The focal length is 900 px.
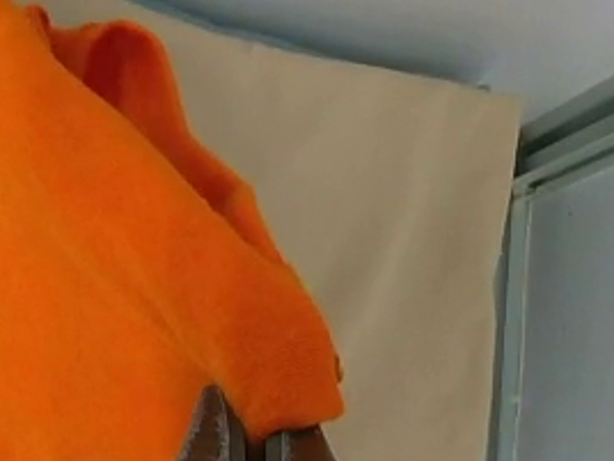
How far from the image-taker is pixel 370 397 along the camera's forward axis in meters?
0.35

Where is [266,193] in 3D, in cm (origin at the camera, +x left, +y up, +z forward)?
(1.6, 1.4, 35.6)

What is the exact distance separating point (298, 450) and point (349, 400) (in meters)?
0.24

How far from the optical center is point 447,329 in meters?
0.37

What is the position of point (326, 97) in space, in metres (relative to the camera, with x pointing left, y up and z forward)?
(-0.008, 0.054, 0.376)

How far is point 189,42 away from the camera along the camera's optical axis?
1.184 feet

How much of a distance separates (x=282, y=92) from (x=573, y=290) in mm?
198

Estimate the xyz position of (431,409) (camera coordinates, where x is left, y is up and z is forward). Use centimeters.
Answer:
(-5.0, -7.3, 36.2)

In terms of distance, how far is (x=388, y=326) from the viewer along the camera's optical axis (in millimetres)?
364

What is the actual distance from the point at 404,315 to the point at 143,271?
0.22 meters

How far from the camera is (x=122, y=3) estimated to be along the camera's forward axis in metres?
0.35

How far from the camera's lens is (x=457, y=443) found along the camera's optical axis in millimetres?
362

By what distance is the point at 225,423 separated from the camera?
0.418ft

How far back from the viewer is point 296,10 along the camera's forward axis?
40.3 cm

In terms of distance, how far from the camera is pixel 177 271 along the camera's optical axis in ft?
0.49

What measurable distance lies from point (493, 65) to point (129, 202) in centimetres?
30.7
